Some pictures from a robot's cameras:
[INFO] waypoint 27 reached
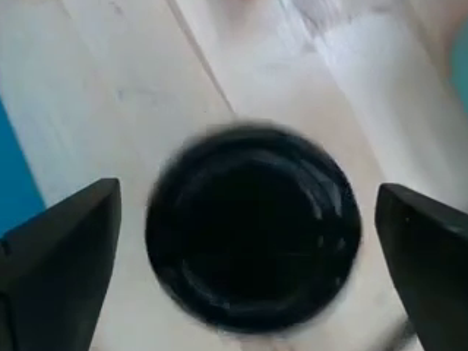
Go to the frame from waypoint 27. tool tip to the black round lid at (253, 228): 0.5 inches.
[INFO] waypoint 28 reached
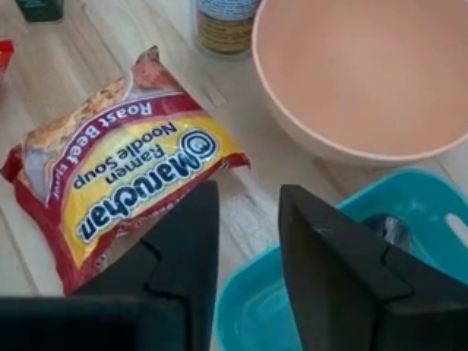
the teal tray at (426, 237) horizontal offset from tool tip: Right 5.0 inches.
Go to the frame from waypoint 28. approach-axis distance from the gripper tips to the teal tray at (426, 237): 6.1 inches.
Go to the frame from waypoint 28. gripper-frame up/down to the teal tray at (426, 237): Down 4.6 inches.
